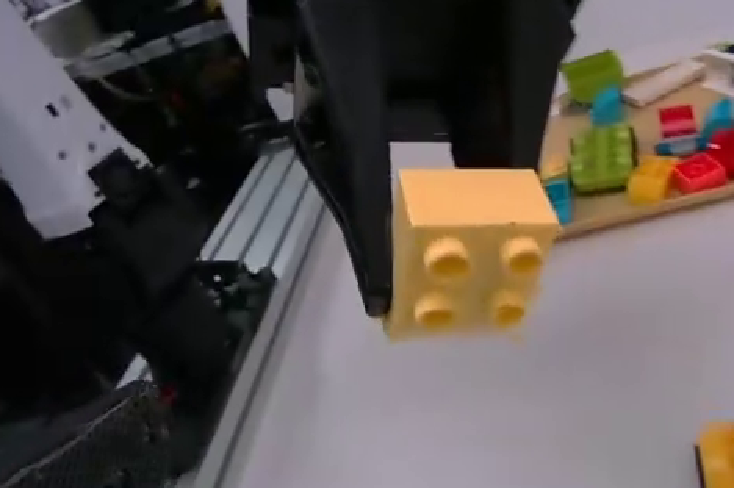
my fingertips and the yellow block: how far apart (inches)? Reply in plain English.
Answer:
Looks like 1.6in.
